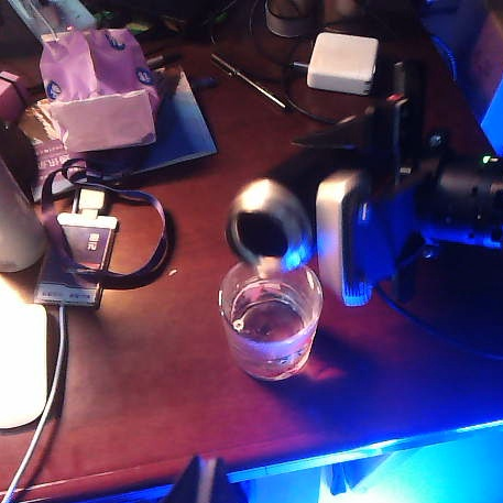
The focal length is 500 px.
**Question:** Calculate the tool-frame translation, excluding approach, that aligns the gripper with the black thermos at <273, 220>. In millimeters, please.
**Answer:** It's 18 mm to the right and 41 mm down in the gripper's frame.

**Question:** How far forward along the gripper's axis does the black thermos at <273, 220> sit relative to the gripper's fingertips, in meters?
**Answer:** Roughly 0.208 m.

